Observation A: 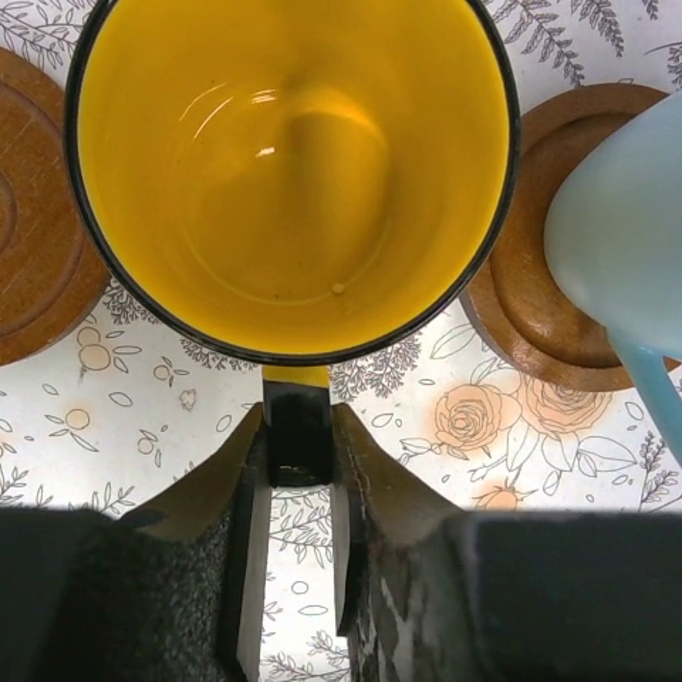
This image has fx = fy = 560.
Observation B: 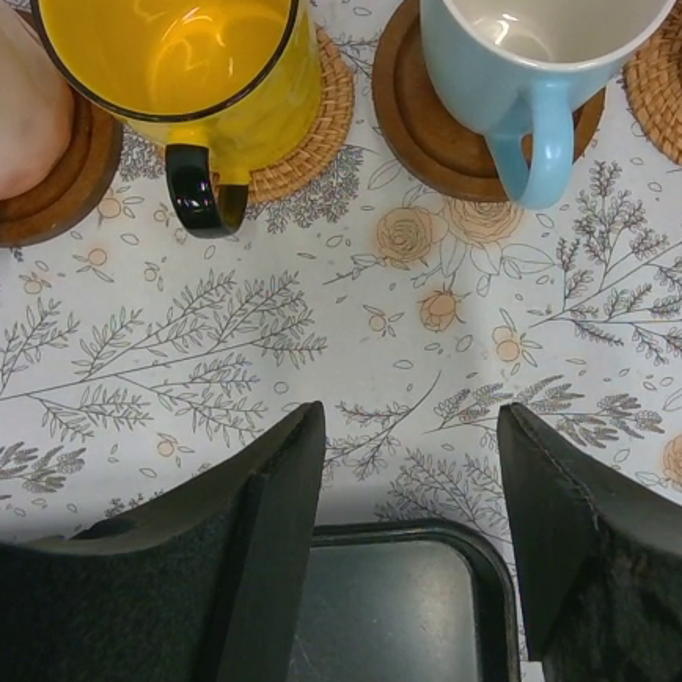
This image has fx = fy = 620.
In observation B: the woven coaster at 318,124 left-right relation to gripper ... left
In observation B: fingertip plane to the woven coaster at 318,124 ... 17.9 cm
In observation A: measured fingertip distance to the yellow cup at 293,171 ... 7.5 cm
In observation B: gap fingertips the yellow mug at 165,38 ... 22.6 cm
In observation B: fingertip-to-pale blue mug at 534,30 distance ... 21.2 cm
